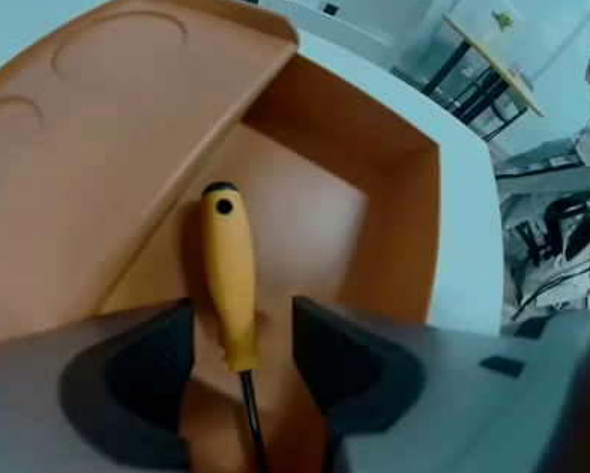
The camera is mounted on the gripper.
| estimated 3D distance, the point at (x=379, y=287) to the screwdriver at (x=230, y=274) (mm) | 98 |
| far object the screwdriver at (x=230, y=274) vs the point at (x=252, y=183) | point at (x=252, y=183) |
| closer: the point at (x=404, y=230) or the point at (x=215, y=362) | point at (x=215, y=362) |
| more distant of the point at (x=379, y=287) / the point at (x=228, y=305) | point at (x=379, y=287) |
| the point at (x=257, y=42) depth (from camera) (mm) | 105 |
